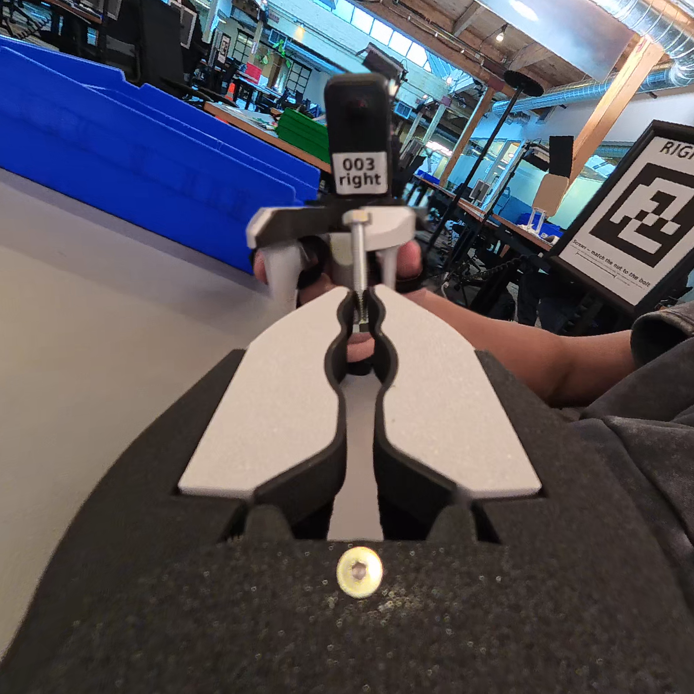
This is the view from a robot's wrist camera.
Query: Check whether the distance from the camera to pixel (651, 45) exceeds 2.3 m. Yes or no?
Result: Yes.
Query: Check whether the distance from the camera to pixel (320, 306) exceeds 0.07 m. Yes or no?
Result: Yes.
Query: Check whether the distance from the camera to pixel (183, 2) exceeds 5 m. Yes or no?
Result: No.
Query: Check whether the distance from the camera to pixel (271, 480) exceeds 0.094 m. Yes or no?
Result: No.
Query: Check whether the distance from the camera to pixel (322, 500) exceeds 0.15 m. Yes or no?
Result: No.
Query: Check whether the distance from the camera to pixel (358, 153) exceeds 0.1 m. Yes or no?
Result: Yes.
